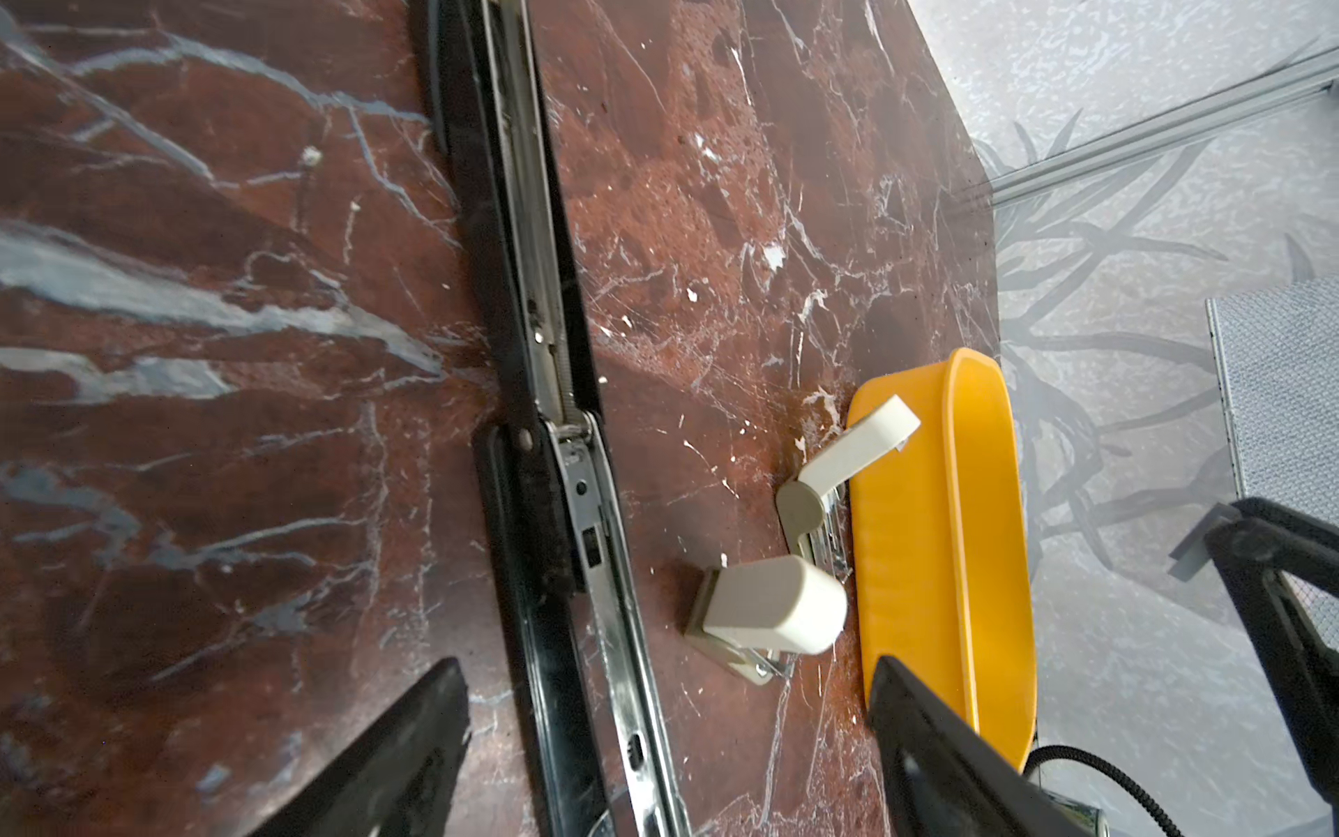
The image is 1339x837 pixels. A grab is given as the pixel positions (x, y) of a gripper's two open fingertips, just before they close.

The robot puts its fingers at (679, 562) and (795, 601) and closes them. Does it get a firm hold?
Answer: Yes

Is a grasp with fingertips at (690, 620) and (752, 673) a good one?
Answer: No

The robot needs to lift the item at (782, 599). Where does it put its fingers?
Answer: [[715, 490], [792, 672]]

